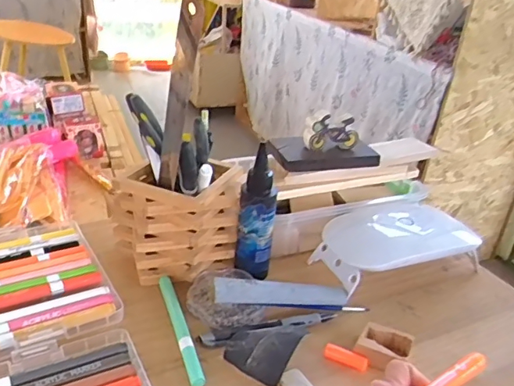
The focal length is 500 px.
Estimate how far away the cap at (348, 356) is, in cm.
44.8
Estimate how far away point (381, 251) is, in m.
0.55
